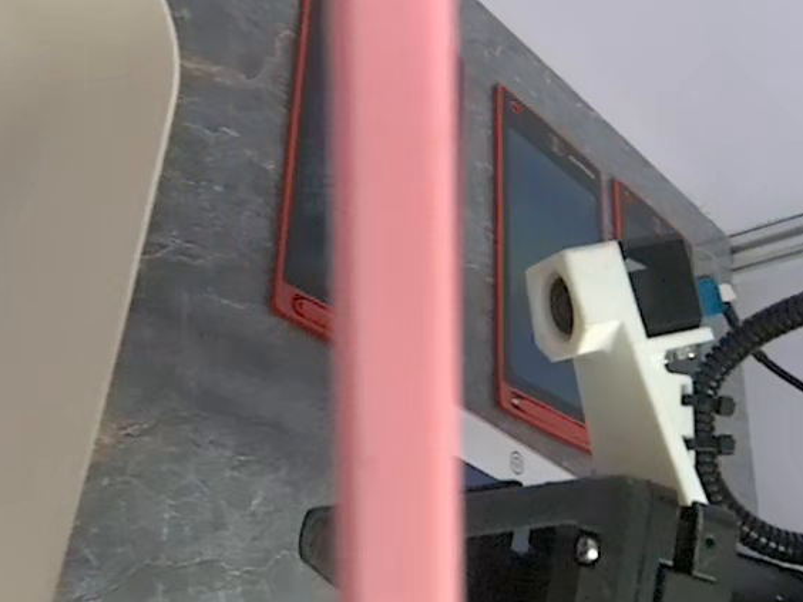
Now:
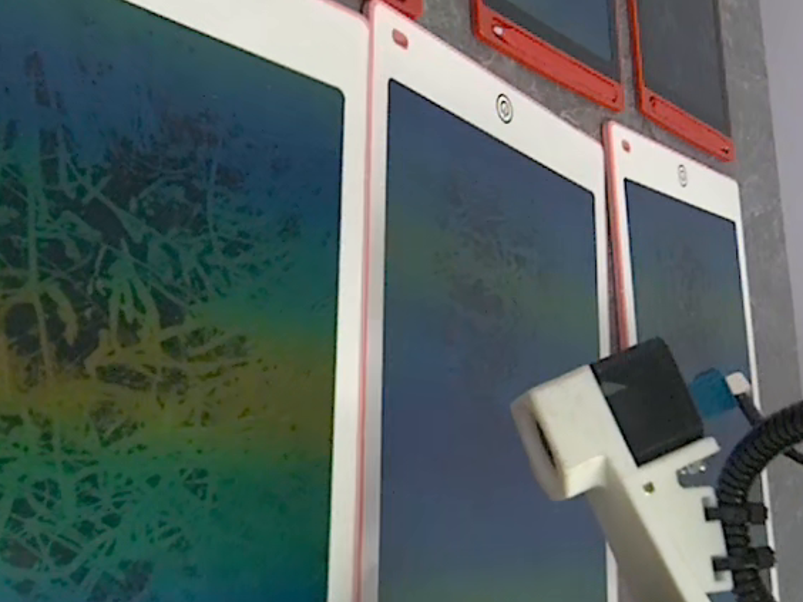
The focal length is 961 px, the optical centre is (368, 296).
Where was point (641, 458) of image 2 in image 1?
moved
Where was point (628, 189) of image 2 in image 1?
hidden
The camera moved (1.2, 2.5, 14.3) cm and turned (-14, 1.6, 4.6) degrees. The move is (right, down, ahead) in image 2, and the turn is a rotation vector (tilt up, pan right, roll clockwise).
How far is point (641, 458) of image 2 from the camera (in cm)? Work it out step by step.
Same point in image 1: it moved, so can't triangulate
Depth by eye ≈ 25.0 cm
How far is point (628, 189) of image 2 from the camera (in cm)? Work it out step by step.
Same point in image 1: hidden, so can't triangulate
Depth by eye ≈ 53.7 cm
